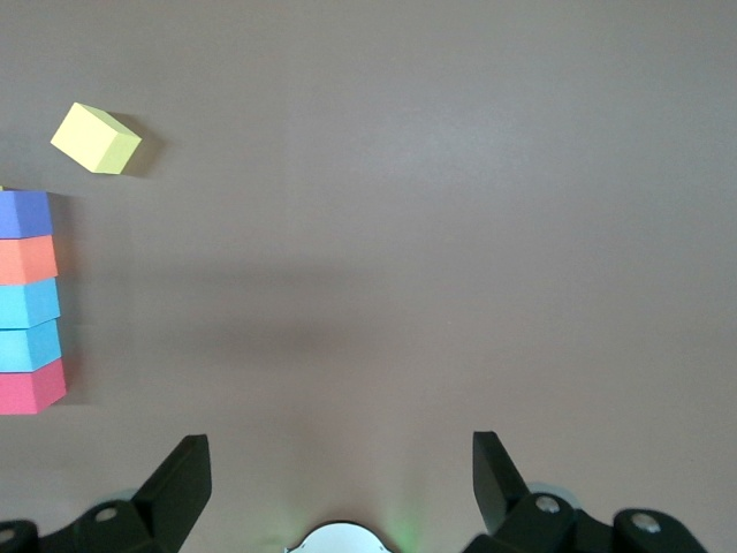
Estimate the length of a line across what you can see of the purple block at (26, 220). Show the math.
True span ≈ 6.0 cm
Edge pixels: (26, 191), (26, 237)
Span in pixels = 237 − 191 = 46 px
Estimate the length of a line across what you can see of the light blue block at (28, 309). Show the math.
True span ≈ 5.6 cm
Edge pixels: (25, 285), (31, 326)
Span in pixels = √((31 − 25)² + (326 − 285)²) = 41 px
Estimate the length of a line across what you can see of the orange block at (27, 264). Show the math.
True span ≈ 5.8 cm
Edge pixels: (25, 238), (29, 282)
Span in pixels = √((29 − 25)² + (282 − 238)²) = 44 px
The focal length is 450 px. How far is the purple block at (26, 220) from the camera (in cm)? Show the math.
Depth = focal length × true span / span in pixels = 450 × 6.0 / 46 = 58.7 cm
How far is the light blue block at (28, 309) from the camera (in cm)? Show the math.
Depth = focal length × true span / span in pixels = 450 × 5.6 / 41 = 61.5 cm
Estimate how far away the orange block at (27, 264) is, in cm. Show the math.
Depth = focal length × true span / span in pixels = 450 × 5.8 / 44 = 59.3 cm
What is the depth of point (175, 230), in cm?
62.7
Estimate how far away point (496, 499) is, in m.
0.120
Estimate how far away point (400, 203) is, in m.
0.621
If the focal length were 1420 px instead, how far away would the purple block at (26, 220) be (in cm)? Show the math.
Depth = focal length × true span / span in pixels = 1420 × 6.0 / 46 = 185.2 cm
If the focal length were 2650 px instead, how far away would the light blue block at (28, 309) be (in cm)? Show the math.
Depth = focal length × true span / span in pixels = 2650 × 5.6 / 41 = 362.0 cm
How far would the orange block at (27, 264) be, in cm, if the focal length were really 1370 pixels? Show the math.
Depth = focal length × true span / span in pixels = 1370 × 5.8 / 44 = 180.6 cm
